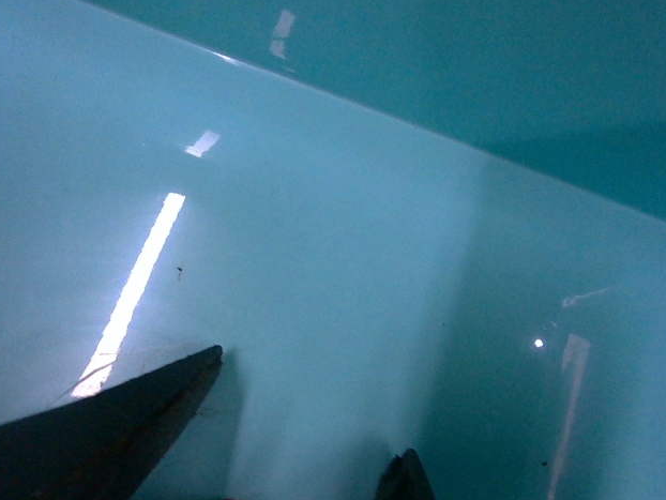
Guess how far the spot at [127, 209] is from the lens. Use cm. Roughly 10.8 centimeters
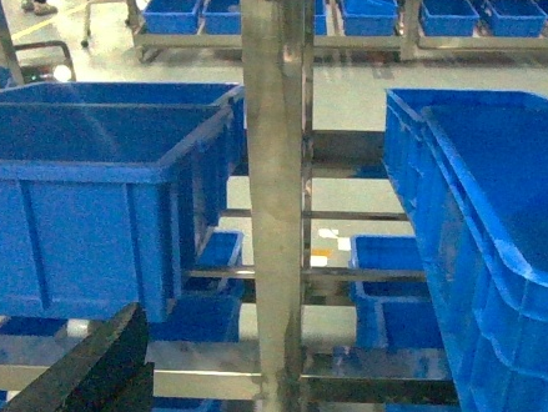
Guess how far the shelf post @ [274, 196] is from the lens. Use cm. Roughly 36.8 centimeters
